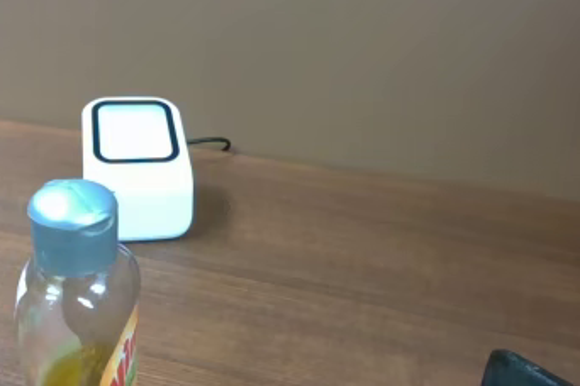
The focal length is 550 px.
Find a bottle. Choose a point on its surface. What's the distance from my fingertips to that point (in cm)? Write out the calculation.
Where the fingertips would meet: at (214, 376), depth: about 9.5 cm
Bottle: at (82, 278), depth: about 19.4 cm
Ahead = object depth - fingertip depth = 19.4 - 9.5 = 9.9 cm
Right of the fingertips: about -4.7 cm
Down from the fingertips: about 0.2 cm
Straight-line distance = sqrt(ahead^2 + right^2 + down^2) = sqrt(9.9^2 + (-4.7)^2 + 0.2^2) = 11.0 cm
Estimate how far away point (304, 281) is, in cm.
42.8
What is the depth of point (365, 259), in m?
0.460
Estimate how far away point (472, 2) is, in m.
0.527
